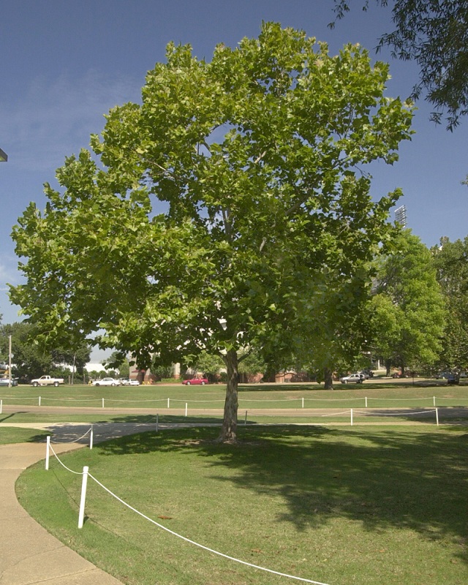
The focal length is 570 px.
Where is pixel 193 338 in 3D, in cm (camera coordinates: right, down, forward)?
(-126, 144, 1753)

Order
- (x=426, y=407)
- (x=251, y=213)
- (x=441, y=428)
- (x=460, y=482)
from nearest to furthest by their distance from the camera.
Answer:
1. (x=460, y=482)
2. (x=251, y=213)
3. (x=441, y=428)
4. (x=426, y=407)

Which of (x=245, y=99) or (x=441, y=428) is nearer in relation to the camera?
(x=245, y=99)

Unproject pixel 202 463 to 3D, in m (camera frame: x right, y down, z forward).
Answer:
(-0.83, 4.57, 15.16)

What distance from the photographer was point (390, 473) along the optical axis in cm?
1361

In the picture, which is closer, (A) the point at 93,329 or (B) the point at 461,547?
(B) the point at 461,547

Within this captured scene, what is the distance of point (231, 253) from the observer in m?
14.7

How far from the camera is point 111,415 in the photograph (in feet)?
106

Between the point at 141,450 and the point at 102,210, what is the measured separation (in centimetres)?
752

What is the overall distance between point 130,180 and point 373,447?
11.4 m

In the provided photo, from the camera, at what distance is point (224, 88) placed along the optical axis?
711 inches

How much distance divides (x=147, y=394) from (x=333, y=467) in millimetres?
41151

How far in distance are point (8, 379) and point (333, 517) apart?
72.6 metres

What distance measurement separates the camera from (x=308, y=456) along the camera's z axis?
16547 millimetres

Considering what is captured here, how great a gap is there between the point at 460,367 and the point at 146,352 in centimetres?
5187

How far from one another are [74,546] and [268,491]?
534 centimetres

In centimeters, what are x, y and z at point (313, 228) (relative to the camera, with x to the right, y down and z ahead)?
(253, -204, 1806)

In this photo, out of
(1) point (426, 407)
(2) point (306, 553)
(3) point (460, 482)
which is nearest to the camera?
(2) point (306, 553)

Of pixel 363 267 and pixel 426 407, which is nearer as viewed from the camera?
pixel 363 267

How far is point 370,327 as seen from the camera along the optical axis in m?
19.1

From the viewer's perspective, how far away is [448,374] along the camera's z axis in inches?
2857

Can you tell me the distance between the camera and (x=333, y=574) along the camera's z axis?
6.70 meters

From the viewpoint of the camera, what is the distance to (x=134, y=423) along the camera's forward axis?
27.6 m
